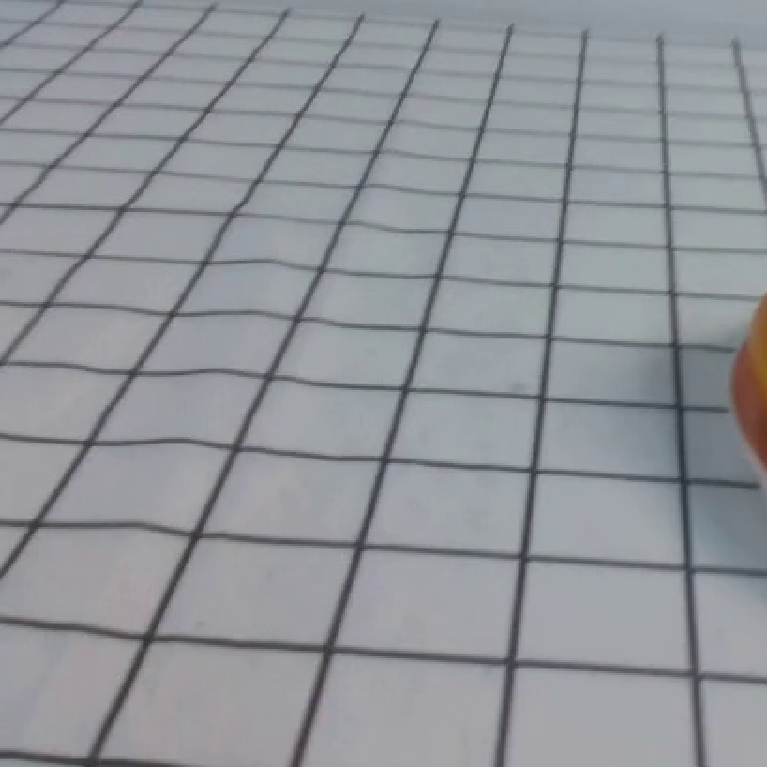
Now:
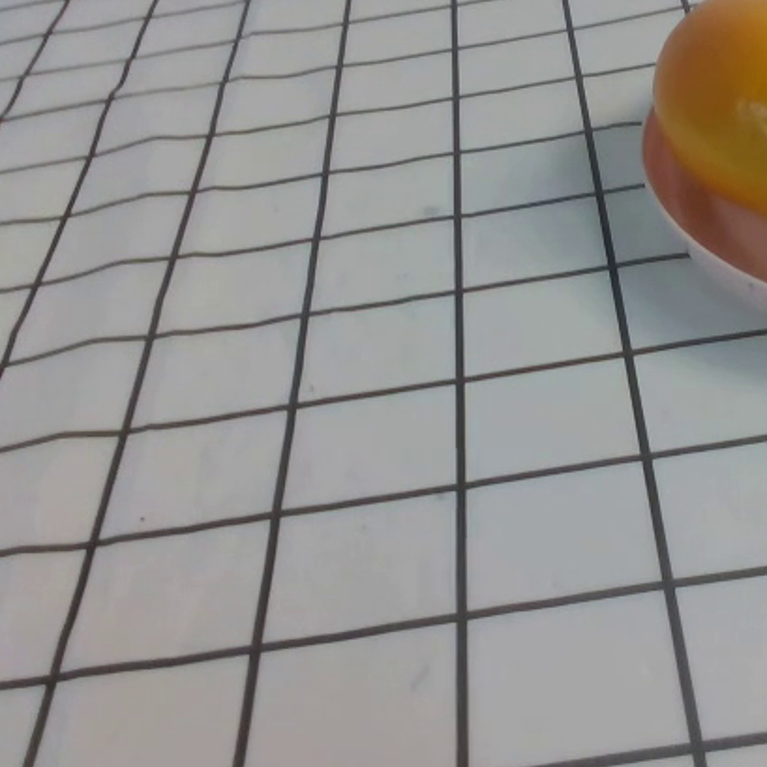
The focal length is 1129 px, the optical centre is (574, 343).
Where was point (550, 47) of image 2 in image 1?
[649, 260]
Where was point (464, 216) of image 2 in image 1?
[548, 400]
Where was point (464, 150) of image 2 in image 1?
[556, 337]
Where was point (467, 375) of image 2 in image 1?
[531, 556]
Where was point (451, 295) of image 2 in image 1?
[525, 472]
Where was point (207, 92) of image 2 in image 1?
[324, 229]
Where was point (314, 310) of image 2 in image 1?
[393, 457]
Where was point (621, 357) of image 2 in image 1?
[682, 571]
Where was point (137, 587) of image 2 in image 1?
[180, 695]
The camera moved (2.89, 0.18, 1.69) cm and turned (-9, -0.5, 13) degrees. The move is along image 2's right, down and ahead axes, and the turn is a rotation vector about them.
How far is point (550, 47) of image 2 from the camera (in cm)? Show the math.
Same point in image 1: (649, 260)
Lens distortion: small
With the camera's turn undone = (649, 260) rotated by (9, 0.5, -13) degrees = (619, 63)
Disparity in x = 619 - 550 = 69 px
Pixels from centre = 619 - 574 = 45 px
Depth = (focal length * move right - pixels from centre * move ahead) / disparity = (1129 * 2.89 - 45 * 1.69) / 69 = (3262.81 - 76.05) / 69 = 3186.76 / 69 = 46.2 cm
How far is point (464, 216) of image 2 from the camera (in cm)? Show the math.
Same point in image 1: (548, 400)
Lens distortion: small
With the camera's turn undone = (548, 400) rotated by (9, 0.5, -13) degrees = (551, 227)
Disparity in x = 551 - 464 = 87 px
Pixels from centre = 551 - 574 = -23 px
Depth = (focal length * move right - pixels from centre * move ahead) / disparity = (1129 * 2.89 - (-23) * 1.69) / 87 = (3262.81 - (-38.87)) / 87 = 3301.68 / 87 = 38.0 cm
